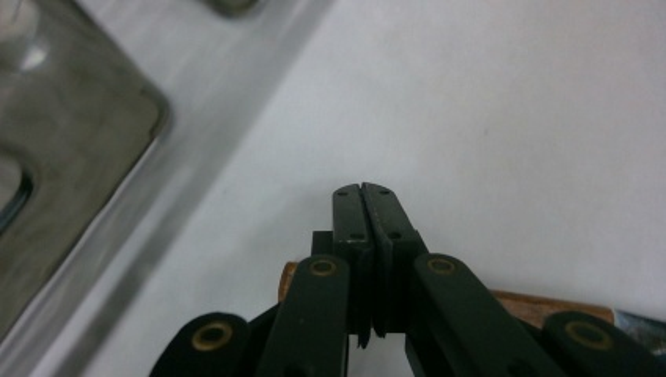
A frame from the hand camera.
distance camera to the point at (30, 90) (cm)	6.6
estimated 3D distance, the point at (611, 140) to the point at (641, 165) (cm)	1.3
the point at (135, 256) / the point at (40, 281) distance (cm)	2.5
